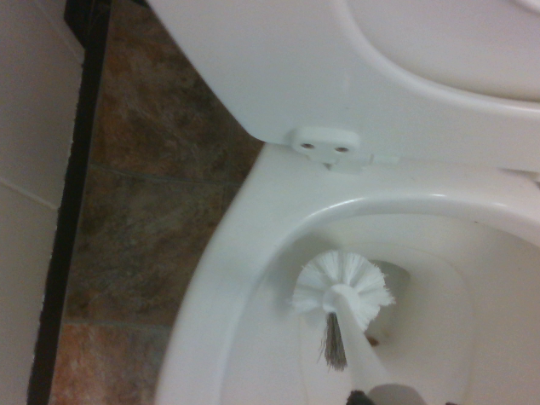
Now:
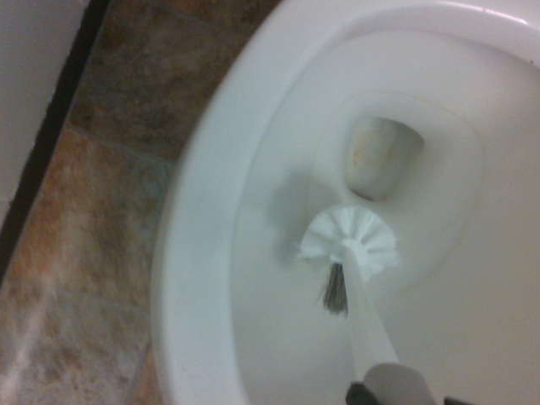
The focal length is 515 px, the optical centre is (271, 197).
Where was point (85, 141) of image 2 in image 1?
[86, 328]
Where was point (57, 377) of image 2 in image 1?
out of view
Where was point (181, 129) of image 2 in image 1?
[177, 290]
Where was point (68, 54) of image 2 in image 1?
[51, 257]
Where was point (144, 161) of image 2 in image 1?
[146, 332]
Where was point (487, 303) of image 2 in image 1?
out of view
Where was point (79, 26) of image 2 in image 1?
[57, 228]
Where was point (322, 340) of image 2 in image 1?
out of view
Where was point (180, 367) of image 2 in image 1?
out of view
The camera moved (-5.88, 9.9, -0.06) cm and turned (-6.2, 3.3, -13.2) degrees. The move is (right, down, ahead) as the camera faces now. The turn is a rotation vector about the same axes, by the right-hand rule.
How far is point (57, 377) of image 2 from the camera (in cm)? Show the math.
Same point in image 1: out of view, so can't triangulate
Estimated depth ≈ 62.3 cm
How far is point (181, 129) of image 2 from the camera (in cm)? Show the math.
Same point in image 1: (177, 290)
Lens distortion: small
Without the rotation = (177, 290) rotated by (6.2, -3.3, 13.2) degrees = (135, 207)
Disparity in y = 207 − 129 = 78 px
Pixels from centre = 207 − 197 = 10 px
Depth = (focal length × move down − pixels from centre × move ahead) / disparity = (515 × 9.9 − 10 × (-0.06)) / 78 = (5098.5 − (-0.6)) / 78 = 5099.1 / 78 = 65.4 cm
